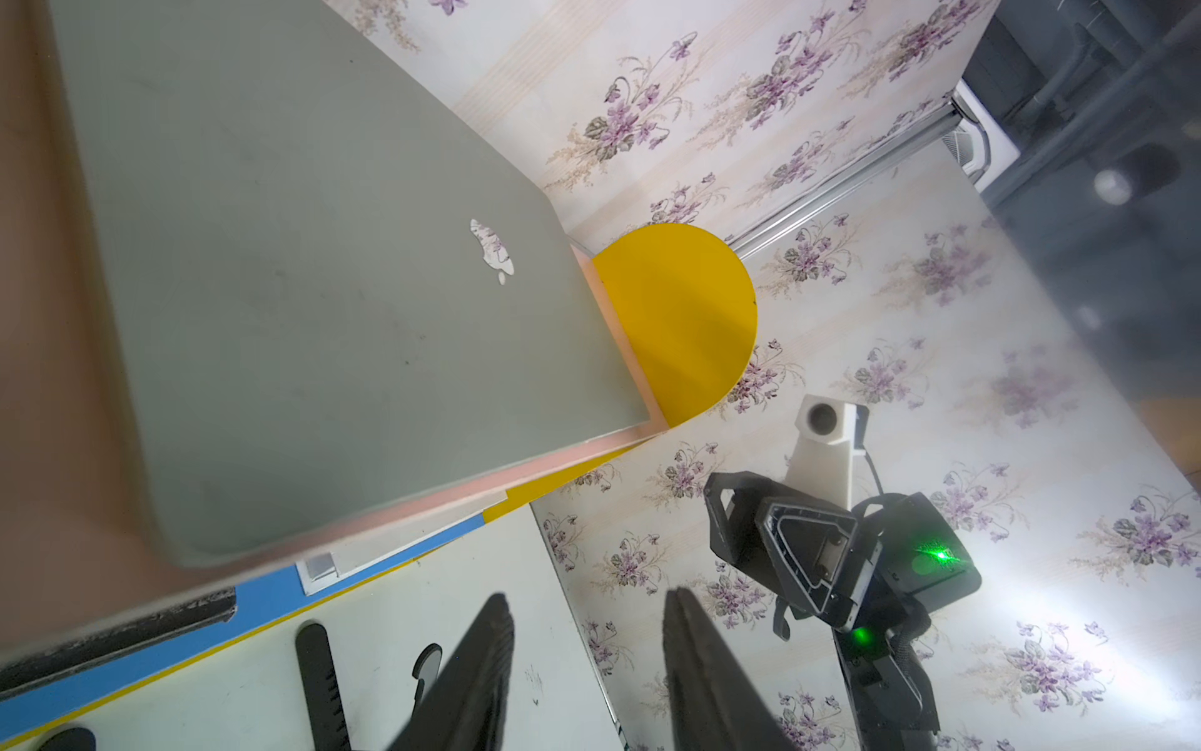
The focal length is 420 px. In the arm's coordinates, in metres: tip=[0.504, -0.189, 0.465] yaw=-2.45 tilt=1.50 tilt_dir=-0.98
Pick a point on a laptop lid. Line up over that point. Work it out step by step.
Laptop lid: at (313, 313)
Spot straight below the gripper: (463, 659)
Offset right in the image ≈ -0.079 m
Offset up in the image ≈ 0.054 m
Image right, in the arm's axes = (cos(yaw), sin(yaw)) = (cos(-2.45), sin(-2.45)) = (-0.770, -0.638)
Image up, in the arm's axes = (-sin(yaw), cos(yaw)) = (0.638, -0.770)
Move = offset right × image right + offset up × image up = -0.079 × (-0.770, -0.638) + 0.054 × (0.638, -0.770) = (0.095, 0.009) m
Target = tip + move = (0.504, -0.189) + (0.095, 0.009) = (0.599, -0.180) m
Length of the move = √(0.095² + 0.009²) = 0.095 m
Lined up before the move (within 0.02 m)? 0.095 ≥ 0.02, so no
